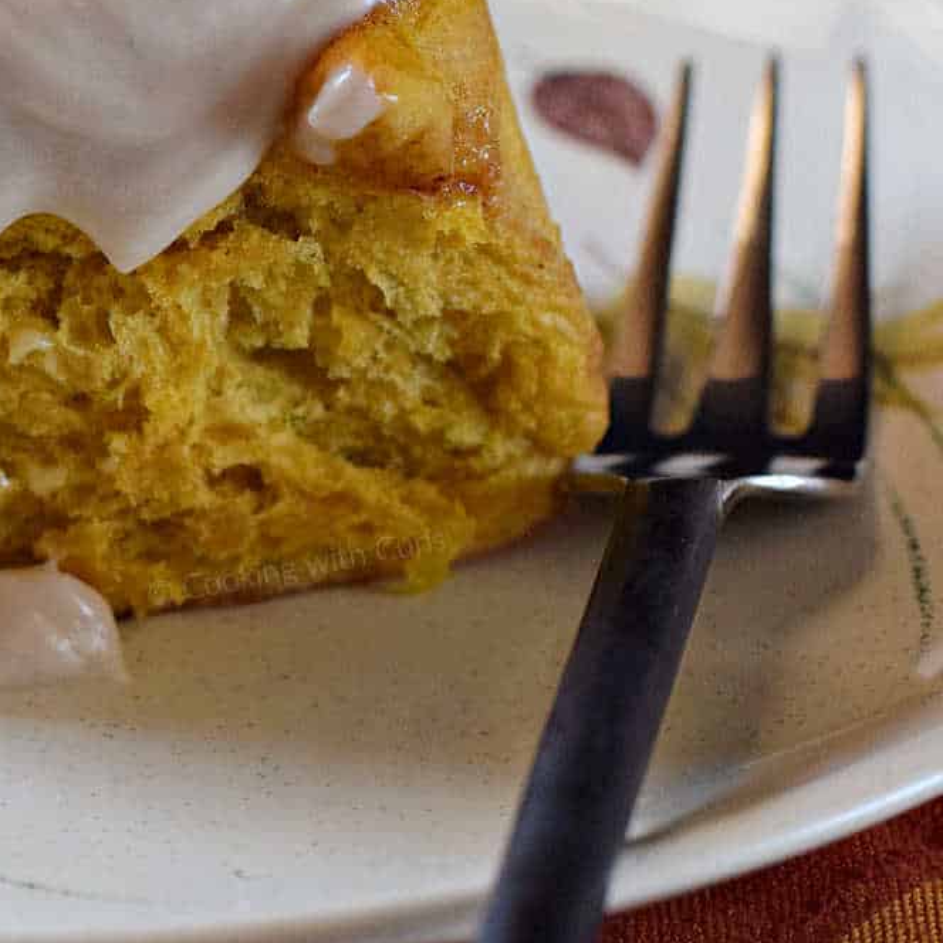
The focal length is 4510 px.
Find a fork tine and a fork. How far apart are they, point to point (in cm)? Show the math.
Fork tine: pixel (849, 306), depth ~ 50.4 cm
Fork: pixel (575, 807), depth ~ 39.8 cm
Gap across the image ~ 5.7 cm
Depth gap = 50.4 - 39.8 = 10.6 cm
Straight-line distance = sqrt(gap across the image**2 + depth gap**2) = sqrt(5.7**2 + 10.6**2) = 12.0 cm
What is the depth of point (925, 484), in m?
0.488
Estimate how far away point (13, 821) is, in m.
0.438
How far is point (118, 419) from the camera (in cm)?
48.0
